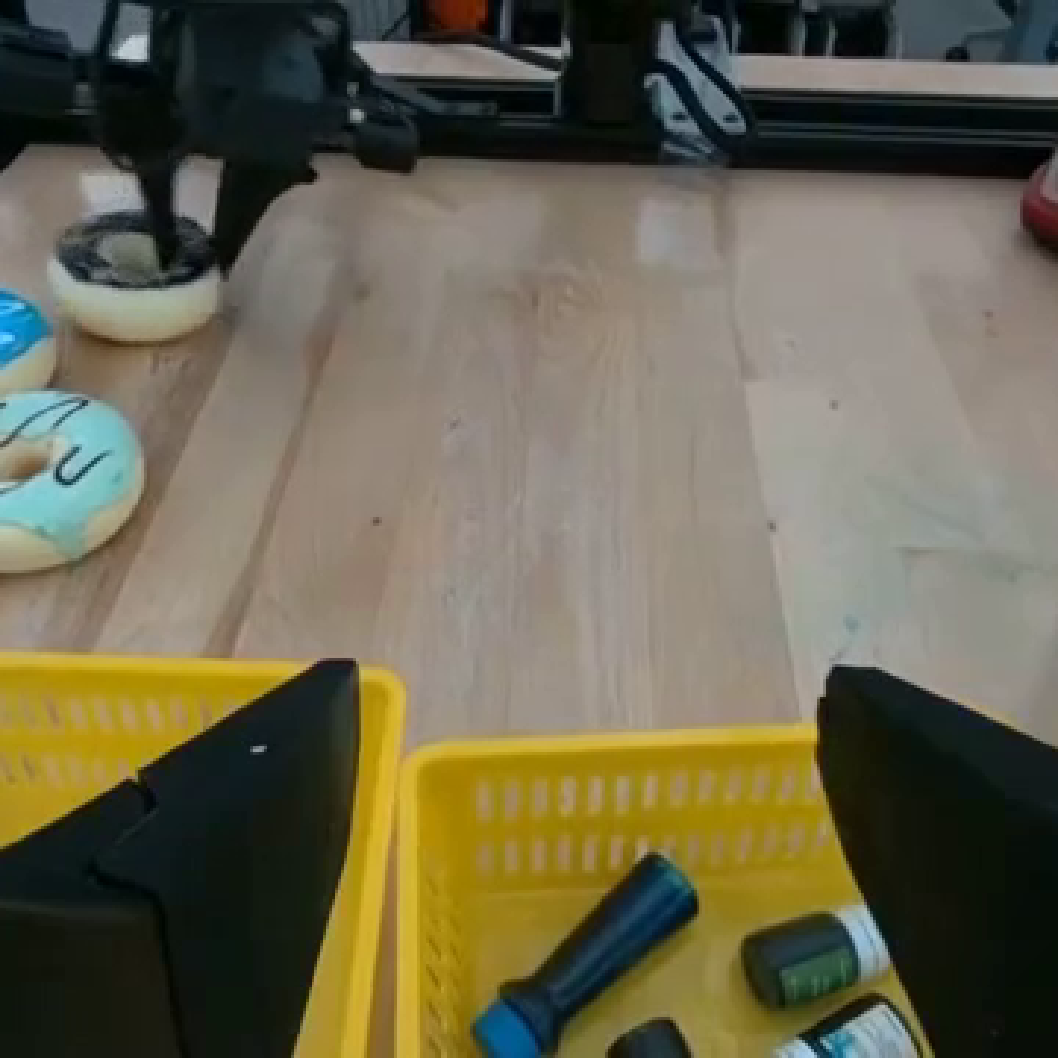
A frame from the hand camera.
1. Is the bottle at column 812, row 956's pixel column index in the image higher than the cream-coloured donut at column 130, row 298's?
Yes.
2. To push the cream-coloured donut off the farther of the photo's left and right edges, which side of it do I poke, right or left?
Left.
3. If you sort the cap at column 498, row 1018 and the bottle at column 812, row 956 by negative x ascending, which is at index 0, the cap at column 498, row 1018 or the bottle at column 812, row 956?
The bottle.
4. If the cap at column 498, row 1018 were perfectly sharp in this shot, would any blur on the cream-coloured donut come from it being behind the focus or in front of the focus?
Behind the focus.
